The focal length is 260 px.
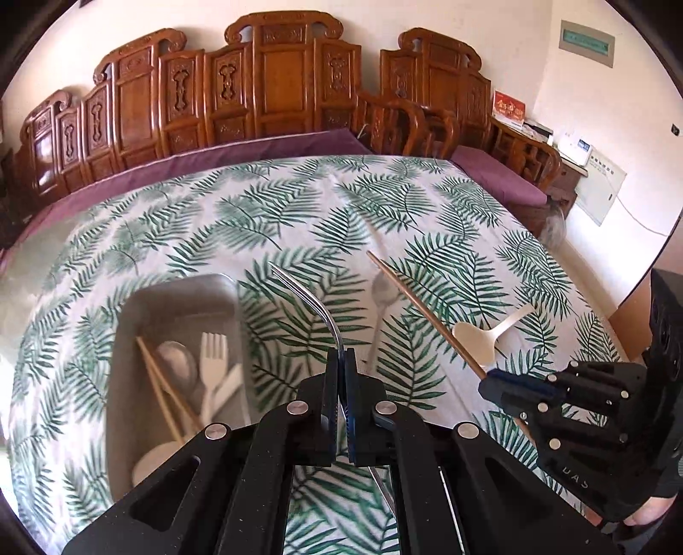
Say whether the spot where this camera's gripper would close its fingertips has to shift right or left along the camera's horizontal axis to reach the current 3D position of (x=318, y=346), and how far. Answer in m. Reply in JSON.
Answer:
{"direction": "left", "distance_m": 0.021}

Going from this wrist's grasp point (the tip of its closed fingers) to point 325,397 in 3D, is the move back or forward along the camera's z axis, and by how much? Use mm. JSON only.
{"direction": "back", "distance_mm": 45}

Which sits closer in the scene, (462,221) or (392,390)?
(392,390)

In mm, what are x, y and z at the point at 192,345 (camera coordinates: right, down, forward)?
(-143, 52, 220)

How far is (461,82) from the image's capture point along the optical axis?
0.97 meters

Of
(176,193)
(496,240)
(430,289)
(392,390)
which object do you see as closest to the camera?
(392,390)

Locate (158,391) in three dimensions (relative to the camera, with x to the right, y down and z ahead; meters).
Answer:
(-0.160, 0.088, 0.177)

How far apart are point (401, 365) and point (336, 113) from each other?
1155mm

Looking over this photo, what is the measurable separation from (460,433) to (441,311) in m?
0.23

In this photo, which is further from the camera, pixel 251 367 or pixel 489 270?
pixel 489 270

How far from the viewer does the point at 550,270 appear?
13.88 inches

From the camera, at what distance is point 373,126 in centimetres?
85.7

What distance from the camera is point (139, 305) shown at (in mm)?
198

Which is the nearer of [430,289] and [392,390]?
[392,390]

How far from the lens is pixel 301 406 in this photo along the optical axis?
0.08 metres

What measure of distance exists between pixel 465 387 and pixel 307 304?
17.9 cm

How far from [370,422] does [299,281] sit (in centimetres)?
22.6

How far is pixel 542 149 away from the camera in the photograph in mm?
842

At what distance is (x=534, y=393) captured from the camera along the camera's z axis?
0.389 ft

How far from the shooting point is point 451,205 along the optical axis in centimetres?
44.4

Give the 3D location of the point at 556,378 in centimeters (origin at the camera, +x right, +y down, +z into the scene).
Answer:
(14.5, 5.9, 12.5)

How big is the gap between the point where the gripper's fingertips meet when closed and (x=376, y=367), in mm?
109

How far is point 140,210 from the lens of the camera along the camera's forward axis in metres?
0.38

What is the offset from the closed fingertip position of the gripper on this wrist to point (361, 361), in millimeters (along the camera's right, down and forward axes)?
(19, 30, 101)

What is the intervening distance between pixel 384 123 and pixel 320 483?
3.202 ft

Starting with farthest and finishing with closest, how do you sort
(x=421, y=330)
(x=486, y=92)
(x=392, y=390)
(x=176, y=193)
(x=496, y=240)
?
(x=486, y=92) → (x=176, y=193) → (x=496, y=240) → (x=421, y=330) → (x=392, y=390)

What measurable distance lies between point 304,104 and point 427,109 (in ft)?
1.84
